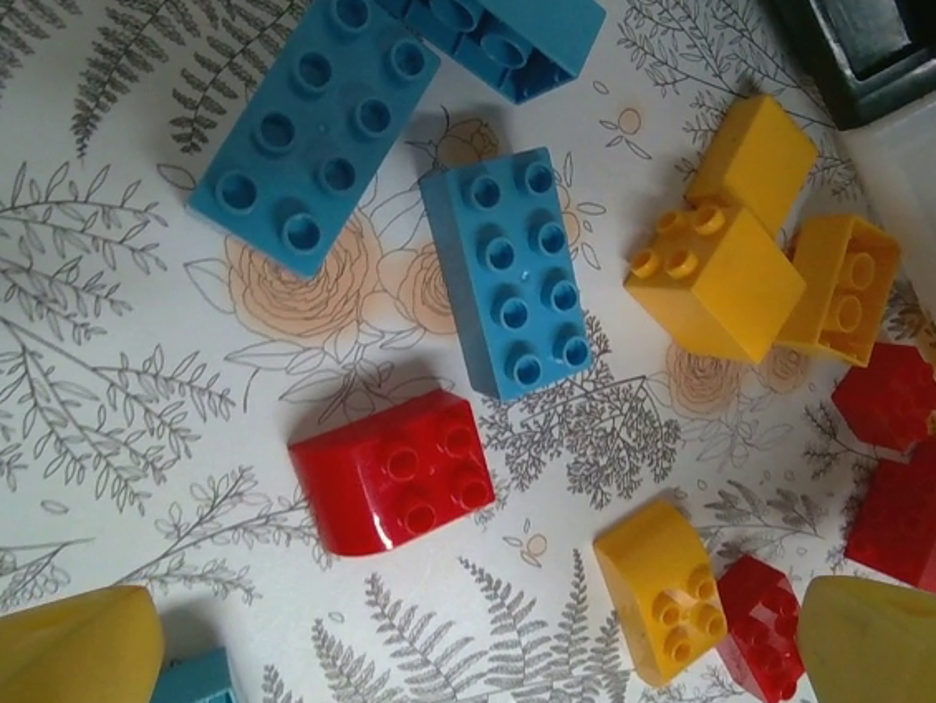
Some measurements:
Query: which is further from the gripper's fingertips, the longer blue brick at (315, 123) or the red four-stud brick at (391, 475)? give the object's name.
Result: The longer blue brick.
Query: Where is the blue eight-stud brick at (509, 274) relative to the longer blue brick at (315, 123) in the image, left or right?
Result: Right.
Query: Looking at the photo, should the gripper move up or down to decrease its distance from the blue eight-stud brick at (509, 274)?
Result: Up.
